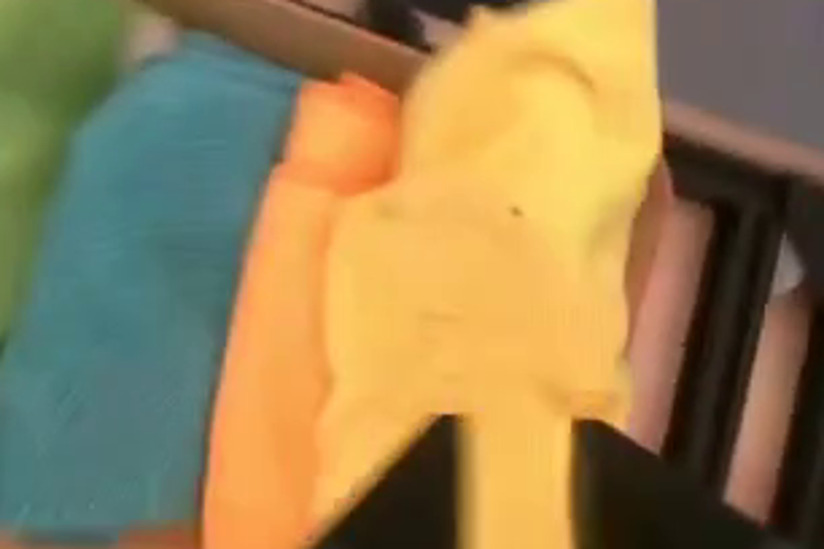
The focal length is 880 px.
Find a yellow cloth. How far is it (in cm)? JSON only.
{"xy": [475, 313], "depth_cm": 24.5}
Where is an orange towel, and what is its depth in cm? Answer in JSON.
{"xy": [259, 512], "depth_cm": 26.7}
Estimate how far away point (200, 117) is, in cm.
26.1
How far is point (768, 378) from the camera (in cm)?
35.0
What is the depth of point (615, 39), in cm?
23.2
